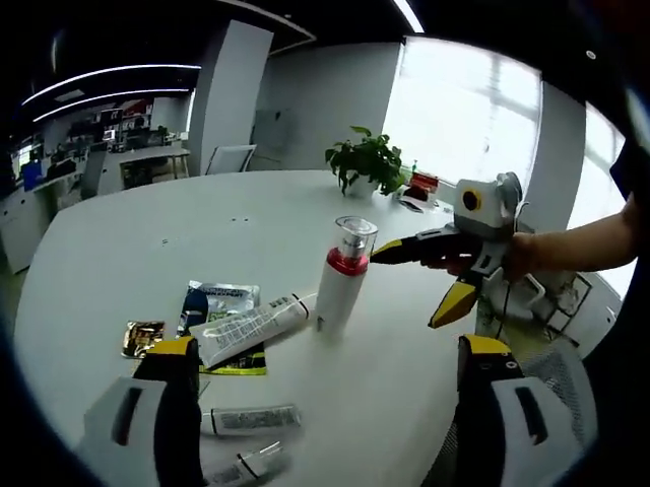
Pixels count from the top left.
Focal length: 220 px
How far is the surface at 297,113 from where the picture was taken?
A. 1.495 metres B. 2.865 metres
B
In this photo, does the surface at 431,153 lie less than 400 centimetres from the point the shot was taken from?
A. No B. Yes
B
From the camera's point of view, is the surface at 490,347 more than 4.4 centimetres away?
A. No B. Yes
B
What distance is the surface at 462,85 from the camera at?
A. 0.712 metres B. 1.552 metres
B
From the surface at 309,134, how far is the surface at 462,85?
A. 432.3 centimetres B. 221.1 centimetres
B
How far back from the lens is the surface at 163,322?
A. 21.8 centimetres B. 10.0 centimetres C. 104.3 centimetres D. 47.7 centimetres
A
